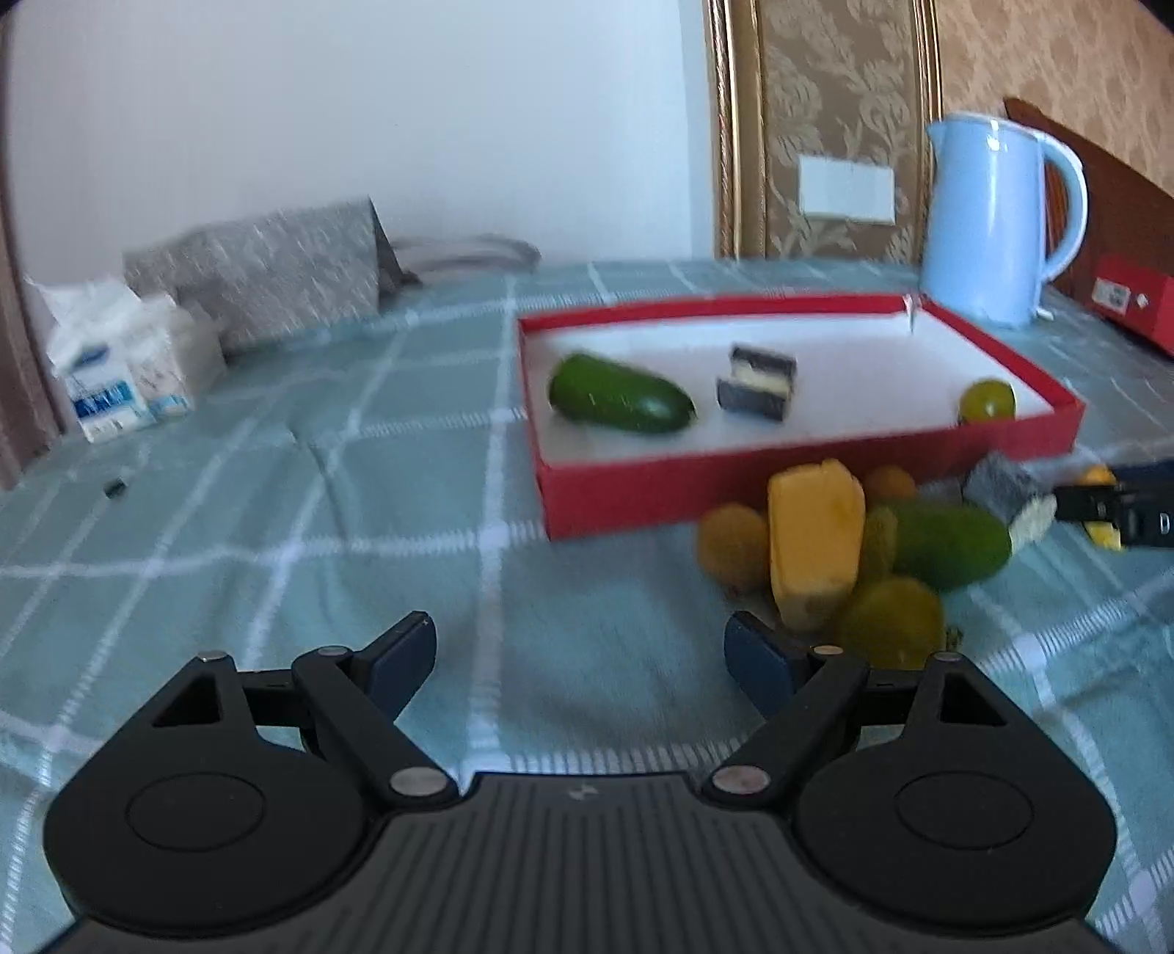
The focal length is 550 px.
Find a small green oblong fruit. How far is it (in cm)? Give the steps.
Location: (588, 389)
Endpoints: (551, 378), (693, 419)
Apparent size = sqrt((693 - 551)^2 + (419 - 378)^2) = 148 px
Actual size ≈ 7.3 cm
Distance from the camera = focal length * actual size / apparent size = 550 * 7.3 / 148 = 27.1 cm
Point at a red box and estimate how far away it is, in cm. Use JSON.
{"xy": [642, 481], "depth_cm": 19.7}
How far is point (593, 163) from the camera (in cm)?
69.1
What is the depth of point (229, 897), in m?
0.034
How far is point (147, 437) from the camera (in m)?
0.330
